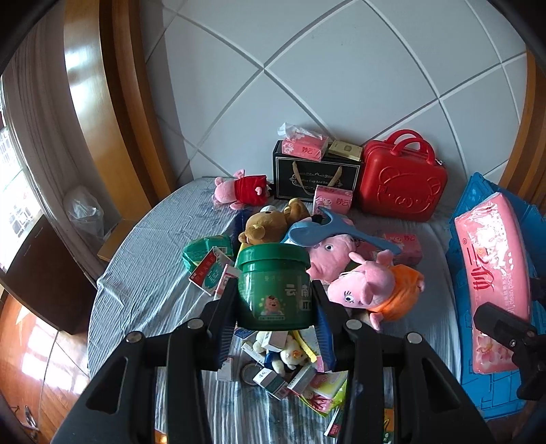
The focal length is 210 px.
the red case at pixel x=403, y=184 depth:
21.1 inches.
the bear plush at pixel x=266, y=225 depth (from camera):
19.0 inches.
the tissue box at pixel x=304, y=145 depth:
21.2 inches.
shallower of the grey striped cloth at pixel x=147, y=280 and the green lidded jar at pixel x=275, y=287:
The green lidded jar.
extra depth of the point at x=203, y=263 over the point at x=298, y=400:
7.1 inches.
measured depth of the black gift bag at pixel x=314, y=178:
25.0 inches.
